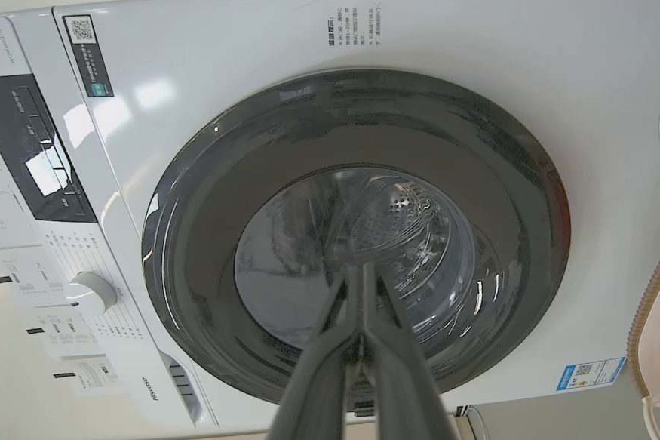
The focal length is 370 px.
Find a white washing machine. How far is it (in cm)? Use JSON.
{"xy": [470, 133], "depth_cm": 33.4}
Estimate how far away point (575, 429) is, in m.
0.795
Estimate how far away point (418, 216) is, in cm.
45.9
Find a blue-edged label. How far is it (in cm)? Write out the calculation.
Location: (584, 375)
Endpoints: (560, 378), (620, 369)
Size in pixels = sqrt((620 - 560)^2 + (378 - 369)^2) = 61 px
Physical size: about 10.2 cm
Depth = focal length * physical size / size in pixels = 370 * 10.2 / 61 = 61.9 cm
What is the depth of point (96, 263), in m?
0.441
